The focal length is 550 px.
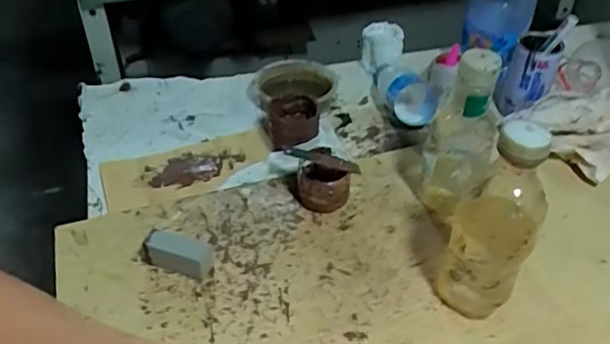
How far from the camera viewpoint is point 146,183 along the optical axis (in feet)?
2.288

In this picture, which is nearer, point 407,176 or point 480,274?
point 480,274

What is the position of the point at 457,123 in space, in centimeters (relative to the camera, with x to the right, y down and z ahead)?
(15.8, -5.0, 56.9)

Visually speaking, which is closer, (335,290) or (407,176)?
(335,290)

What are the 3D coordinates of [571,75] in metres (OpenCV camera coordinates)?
(0.425, -0.153, 0.875)

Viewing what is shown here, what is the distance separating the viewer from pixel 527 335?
54.4 centimetres

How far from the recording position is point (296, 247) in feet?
2.024

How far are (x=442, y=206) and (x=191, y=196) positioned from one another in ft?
1.005

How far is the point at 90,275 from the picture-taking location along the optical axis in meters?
0.575

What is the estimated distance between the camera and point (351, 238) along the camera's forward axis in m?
0.629

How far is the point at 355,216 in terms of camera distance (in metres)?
0.657

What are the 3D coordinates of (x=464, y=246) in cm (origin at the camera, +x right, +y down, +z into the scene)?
(14.5, 6.8, 50.1)

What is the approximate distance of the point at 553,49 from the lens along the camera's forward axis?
76.7 cm

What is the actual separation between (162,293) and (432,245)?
0.985ft

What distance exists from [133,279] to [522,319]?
1.327ft

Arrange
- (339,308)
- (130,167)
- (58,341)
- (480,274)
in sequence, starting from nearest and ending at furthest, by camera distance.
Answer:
(58,341) → (480,274) → (339,308) → (130,167)

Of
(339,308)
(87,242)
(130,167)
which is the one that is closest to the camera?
(339,308)

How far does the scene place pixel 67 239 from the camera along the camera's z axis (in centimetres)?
61.7

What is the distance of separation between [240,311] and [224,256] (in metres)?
0.071

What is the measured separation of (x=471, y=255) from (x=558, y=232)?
19.8 centimetres

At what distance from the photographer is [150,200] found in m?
0.668

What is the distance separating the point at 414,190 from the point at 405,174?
0.081 feet

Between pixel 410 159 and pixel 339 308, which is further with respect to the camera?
pixel 410 159
